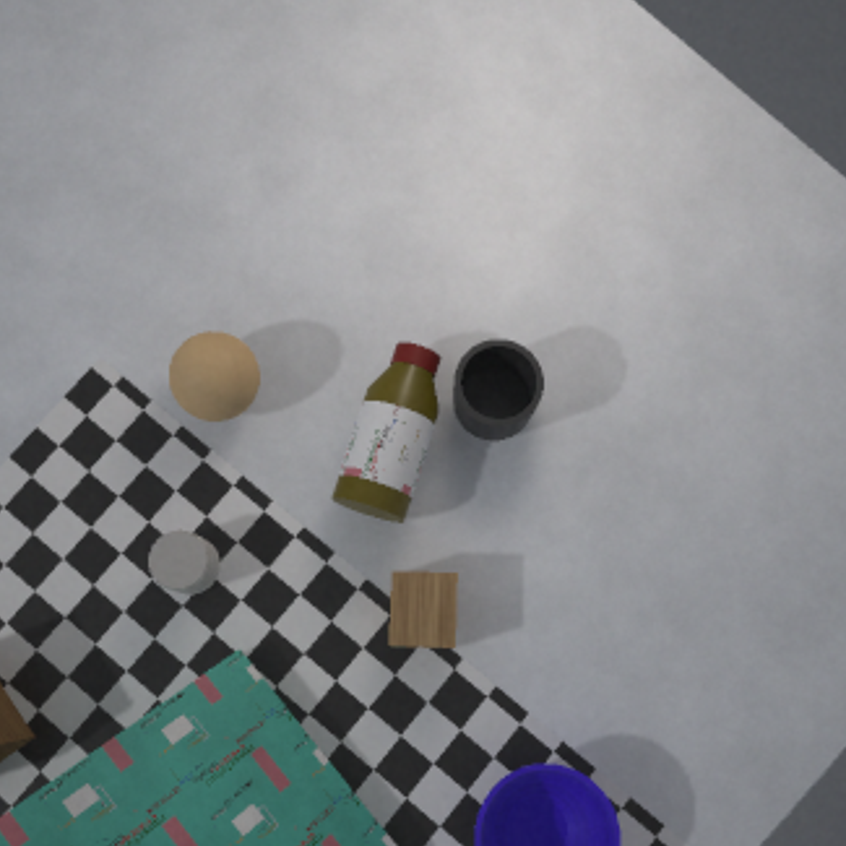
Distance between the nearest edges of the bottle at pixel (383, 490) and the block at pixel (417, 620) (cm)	3
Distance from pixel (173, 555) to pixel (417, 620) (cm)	15
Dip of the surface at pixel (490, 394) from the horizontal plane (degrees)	0
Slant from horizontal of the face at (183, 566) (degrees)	0
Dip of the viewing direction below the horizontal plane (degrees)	76
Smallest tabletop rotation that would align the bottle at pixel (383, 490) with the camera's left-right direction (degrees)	73
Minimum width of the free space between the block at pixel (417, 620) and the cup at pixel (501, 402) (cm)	9
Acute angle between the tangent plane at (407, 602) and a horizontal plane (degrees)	0
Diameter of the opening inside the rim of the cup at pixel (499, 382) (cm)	5
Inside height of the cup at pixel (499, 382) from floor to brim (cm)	4
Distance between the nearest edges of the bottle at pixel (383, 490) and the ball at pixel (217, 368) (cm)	7
